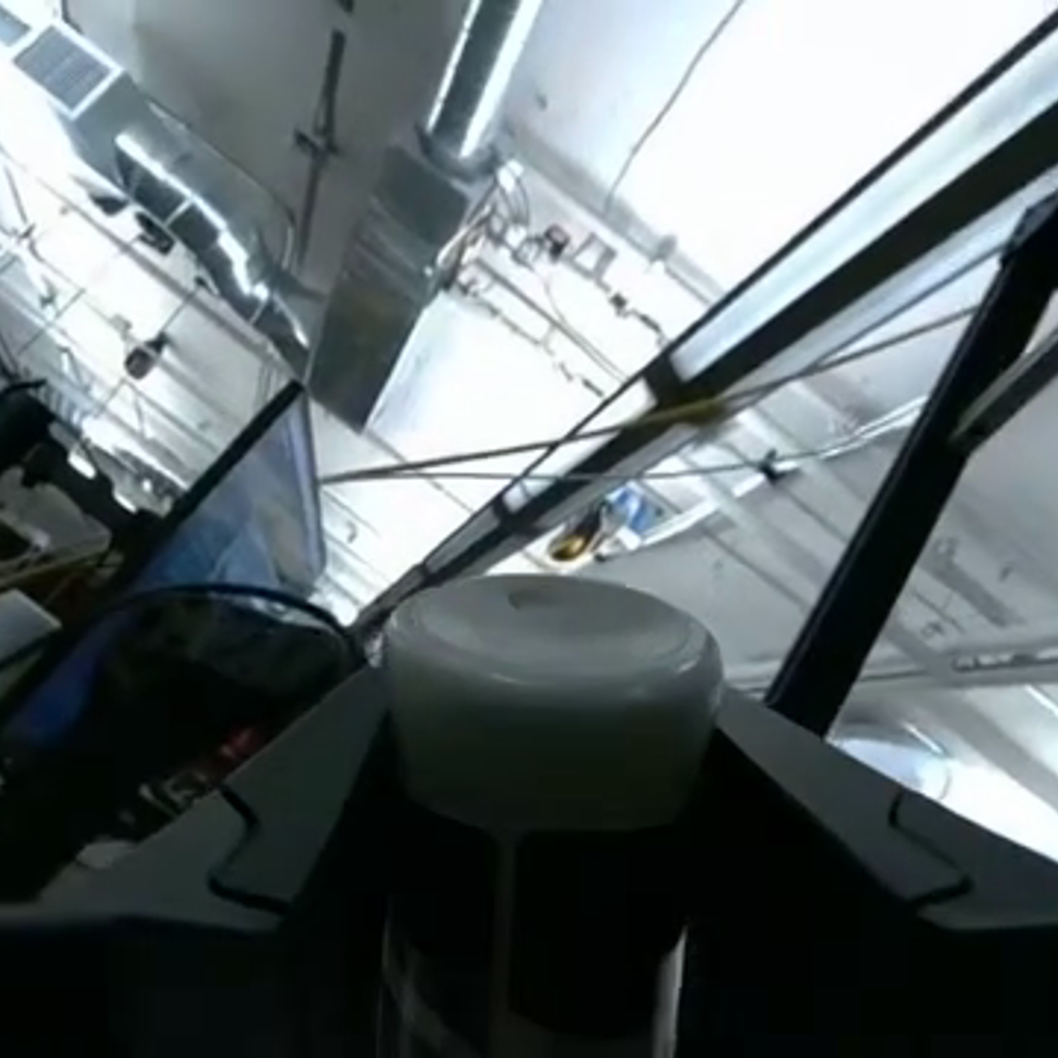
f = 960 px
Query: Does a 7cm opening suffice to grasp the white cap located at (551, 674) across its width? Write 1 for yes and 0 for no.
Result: 1
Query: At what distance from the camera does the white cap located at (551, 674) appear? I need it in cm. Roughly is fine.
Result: ~8cm
